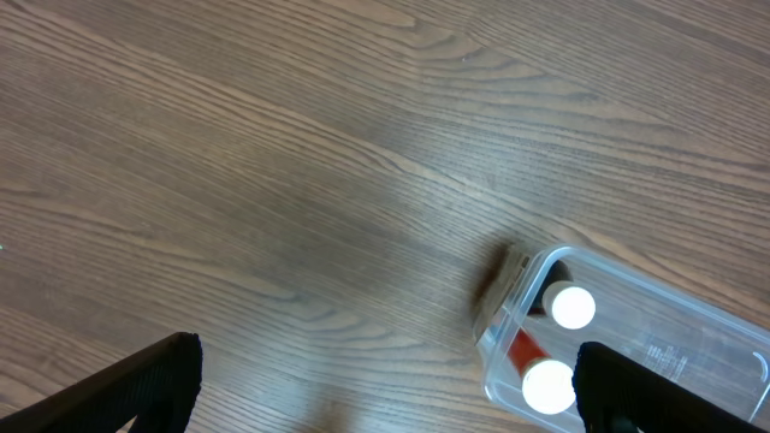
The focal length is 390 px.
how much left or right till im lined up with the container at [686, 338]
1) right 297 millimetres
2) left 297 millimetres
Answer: 1)
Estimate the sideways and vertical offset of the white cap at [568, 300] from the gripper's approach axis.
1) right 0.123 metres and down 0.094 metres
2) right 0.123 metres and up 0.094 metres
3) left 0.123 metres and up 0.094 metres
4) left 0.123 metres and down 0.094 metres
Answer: 1)
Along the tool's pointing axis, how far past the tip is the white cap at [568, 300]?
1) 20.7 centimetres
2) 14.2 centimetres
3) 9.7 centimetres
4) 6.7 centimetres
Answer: 2)
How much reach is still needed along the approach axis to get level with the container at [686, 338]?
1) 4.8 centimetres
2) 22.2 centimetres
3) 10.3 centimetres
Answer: 2)
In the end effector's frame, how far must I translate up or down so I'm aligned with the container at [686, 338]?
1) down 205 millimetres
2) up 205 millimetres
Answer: 1)
